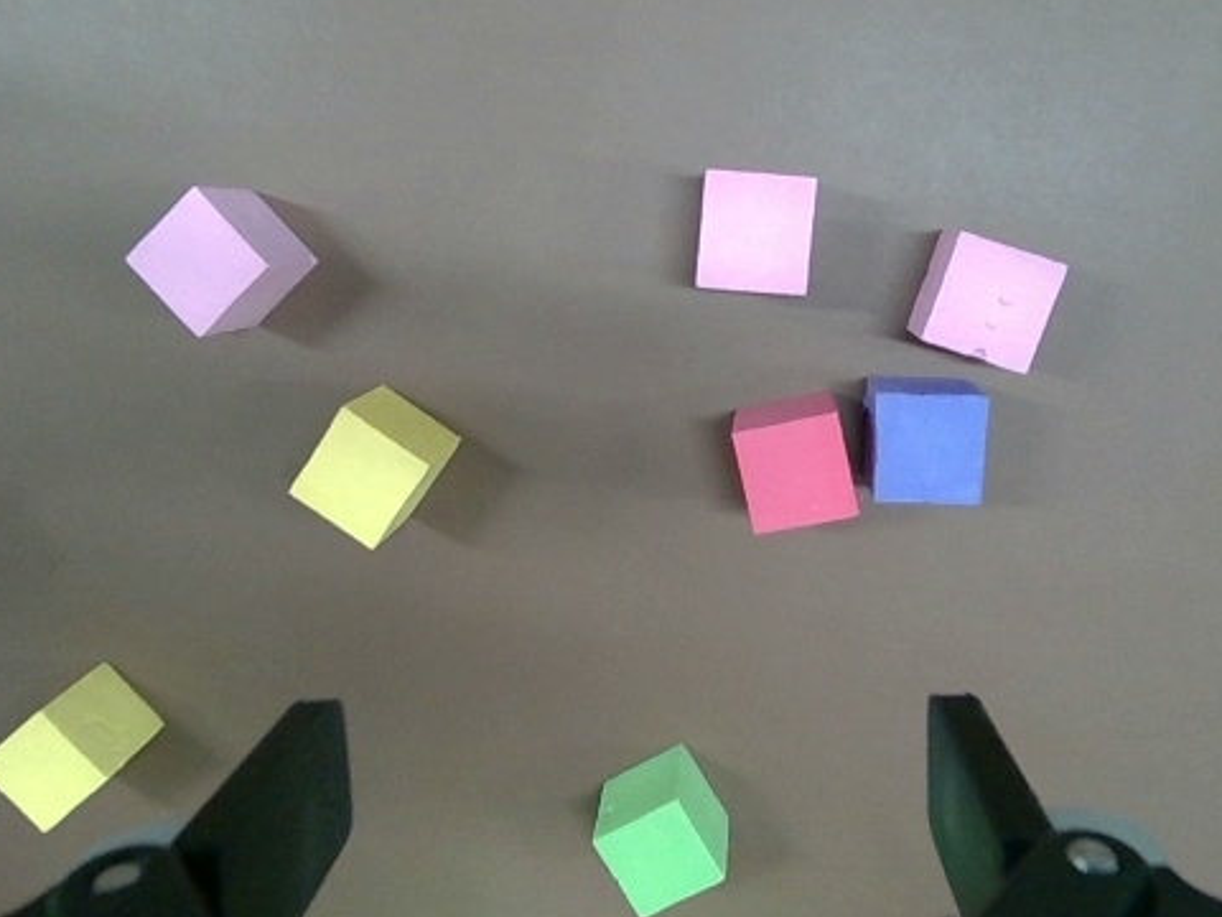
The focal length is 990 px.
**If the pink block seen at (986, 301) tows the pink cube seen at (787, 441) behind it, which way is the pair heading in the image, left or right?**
Right

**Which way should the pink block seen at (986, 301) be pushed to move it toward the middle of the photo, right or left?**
Left

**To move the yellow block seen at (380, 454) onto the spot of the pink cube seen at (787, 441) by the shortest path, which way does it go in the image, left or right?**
Right

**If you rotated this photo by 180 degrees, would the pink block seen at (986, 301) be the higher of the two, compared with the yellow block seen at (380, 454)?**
No

